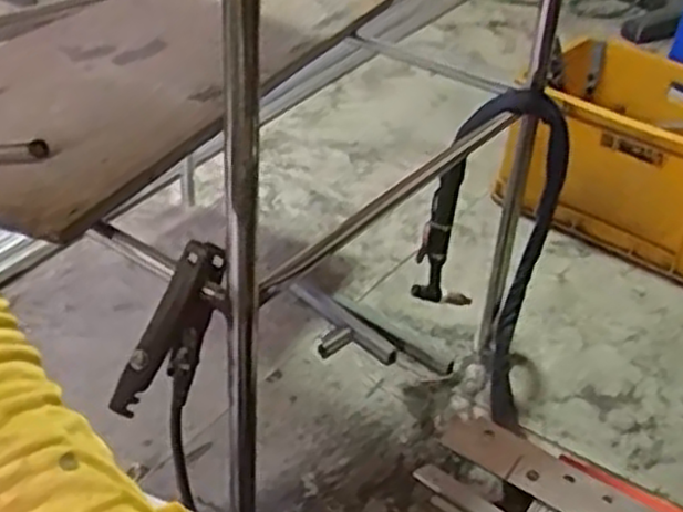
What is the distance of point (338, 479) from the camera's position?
110.7 cm

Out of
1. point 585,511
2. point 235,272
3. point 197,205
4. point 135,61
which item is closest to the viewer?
point 585,511

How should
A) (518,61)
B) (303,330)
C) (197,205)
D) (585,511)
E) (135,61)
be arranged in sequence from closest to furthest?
(585,511) → (135,61) → (303,330) → (197,205) → (518,61)

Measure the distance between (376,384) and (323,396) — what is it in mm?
83

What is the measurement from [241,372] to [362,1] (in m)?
0.748

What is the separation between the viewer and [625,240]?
159.9 cm

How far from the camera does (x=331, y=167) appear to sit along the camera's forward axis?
190.5 cm

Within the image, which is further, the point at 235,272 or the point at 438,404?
the point at 438,404

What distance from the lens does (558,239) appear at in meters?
1.599

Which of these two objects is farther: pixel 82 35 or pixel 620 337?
pixel 620 337

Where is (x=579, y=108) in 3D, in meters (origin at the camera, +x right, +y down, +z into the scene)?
(0.450, -0.277, 1.577)

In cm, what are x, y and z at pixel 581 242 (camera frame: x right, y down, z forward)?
(47.1, -2.5, 161.6)

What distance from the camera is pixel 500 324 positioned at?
129.9 centimetres

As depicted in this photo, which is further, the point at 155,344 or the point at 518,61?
the point at 518,61

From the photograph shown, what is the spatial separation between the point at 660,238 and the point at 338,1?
29.79 inches

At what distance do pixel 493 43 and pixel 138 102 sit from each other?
2.070m

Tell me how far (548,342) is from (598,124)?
1.491 feet

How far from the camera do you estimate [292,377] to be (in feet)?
4.094

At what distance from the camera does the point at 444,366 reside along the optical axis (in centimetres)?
129.4

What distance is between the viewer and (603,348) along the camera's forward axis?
1.378 metres

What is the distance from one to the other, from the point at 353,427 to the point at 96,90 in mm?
561

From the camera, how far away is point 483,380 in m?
1.276

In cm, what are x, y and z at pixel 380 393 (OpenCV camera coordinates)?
(5.7, 20.3, 121.1)
